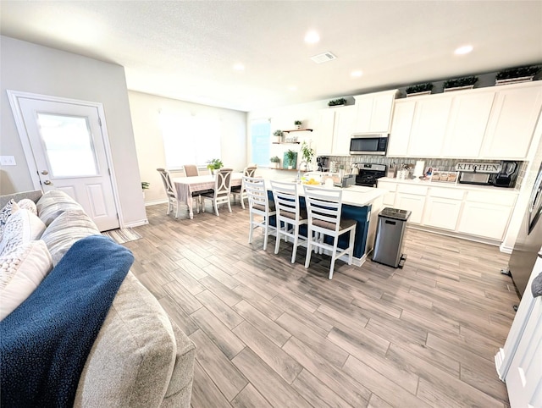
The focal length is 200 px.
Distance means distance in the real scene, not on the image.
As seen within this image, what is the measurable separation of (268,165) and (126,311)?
6106 mm

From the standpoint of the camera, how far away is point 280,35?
7.35 ft

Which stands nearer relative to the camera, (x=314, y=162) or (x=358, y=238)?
(x=358, y=238)

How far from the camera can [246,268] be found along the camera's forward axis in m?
2.52

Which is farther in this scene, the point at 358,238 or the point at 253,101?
the point at 253,101

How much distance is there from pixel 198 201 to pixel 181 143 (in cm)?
199

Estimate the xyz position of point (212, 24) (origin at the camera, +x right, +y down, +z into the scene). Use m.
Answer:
(-0.60, -1.82, 2.07)

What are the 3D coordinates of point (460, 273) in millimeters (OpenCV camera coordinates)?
(2280, 842, 2457)

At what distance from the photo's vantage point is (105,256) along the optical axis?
0.88 metres

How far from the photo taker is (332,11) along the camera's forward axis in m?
1.84

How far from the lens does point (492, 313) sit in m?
1.87

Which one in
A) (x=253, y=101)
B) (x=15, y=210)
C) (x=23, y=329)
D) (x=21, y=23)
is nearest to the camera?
(x=23, y=329)

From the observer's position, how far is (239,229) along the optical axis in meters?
3.74

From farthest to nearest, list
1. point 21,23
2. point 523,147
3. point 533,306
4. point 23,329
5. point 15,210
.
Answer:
point 523,147, point 21,23, point 15,210, point 533,306, point 23,329

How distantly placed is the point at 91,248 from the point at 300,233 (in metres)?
2.55

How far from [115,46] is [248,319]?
3.54m

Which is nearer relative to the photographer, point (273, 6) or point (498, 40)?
point (273, 6)

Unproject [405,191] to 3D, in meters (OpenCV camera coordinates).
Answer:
(2.46, -0.23, 3.74)

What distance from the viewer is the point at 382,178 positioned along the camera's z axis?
13.3 feet

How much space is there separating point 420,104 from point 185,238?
4.64 m

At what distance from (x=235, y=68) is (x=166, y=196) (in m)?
3.93

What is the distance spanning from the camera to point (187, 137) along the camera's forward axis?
5.69 m

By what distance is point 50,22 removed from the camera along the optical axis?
2.09m
